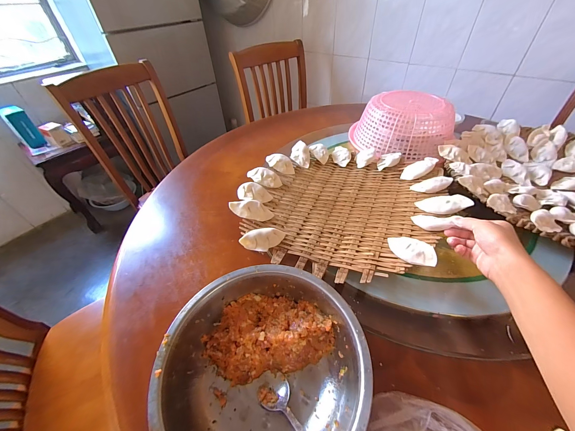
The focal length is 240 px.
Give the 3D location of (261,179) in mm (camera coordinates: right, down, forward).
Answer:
(-56, -77, 519)

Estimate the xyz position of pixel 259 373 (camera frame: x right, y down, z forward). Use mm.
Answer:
(-37, 213, 327)

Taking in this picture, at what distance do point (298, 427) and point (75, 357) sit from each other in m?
0.719

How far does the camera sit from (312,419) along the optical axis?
29.2cm

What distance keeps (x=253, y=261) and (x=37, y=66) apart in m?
2.006

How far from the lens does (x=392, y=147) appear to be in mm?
603

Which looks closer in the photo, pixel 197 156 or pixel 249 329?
pixel 249 329

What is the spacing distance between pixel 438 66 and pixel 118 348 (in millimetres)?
1488

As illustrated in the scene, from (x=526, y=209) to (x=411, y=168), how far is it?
0.205 m

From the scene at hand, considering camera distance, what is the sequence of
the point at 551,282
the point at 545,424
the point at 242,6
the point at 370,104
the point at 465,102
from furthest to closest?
1. the point at 242,6
2. the point at 465,102
3. the point at 370,104
4. the point at 545,424
5. the point at 551,282

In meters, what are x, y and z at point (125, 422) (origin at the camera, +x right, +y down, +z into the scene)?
(-0.206, 0.263, 0.308)

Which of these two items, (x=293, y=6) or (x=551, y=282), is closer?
(x=551, y=282)

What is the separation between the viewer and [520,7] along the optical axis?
34.46 inches

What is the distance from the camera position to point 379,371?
0.331 meters

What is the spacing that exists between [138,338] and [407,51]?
1463mm

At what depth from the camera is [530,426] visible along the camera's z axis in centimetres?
28.7

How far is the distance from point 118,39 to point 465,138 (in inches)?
73.76

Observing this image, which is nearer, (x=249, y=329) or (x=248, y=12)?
(x=249, y=329)

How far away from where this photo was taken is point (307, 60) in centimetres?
144.1

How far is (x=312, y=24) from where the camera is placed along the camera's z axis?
4.359ft

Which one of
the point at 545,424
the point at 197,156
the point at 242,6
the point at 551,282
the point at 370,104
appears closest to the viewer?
the point at 551,282

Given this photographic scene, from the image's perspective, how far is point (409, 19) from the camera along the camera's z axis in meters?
1.072

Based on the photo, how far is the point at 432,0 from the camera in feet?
3.272
